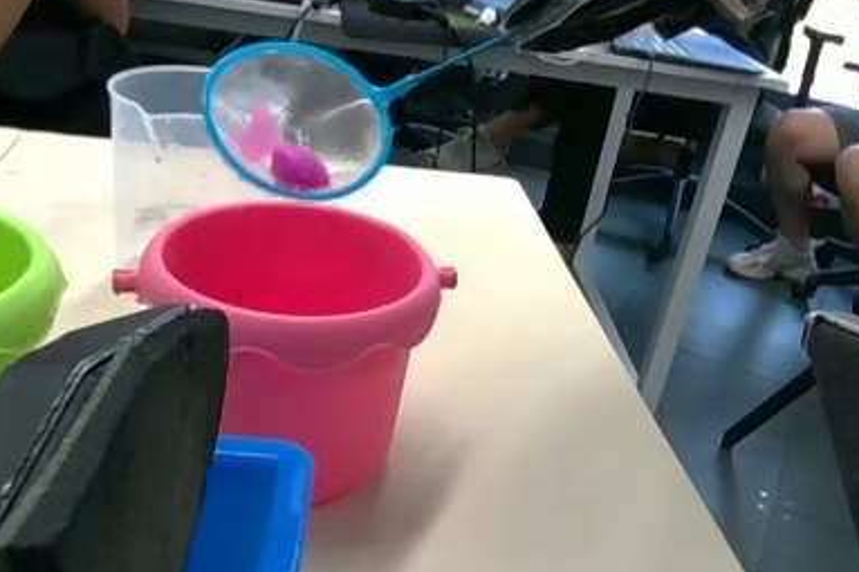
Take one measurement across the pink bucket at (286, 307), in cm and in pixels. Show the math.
True size ≈ 11.8 cm
Edge pixels: (178, 220), (400, 399)
Size in pixels = √((400 − 178)² + (399 − 220)²) = 285 px
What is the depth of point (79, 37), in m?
0.963
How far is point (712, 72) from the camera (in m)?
1.327
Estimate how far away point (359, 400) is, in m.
0.347
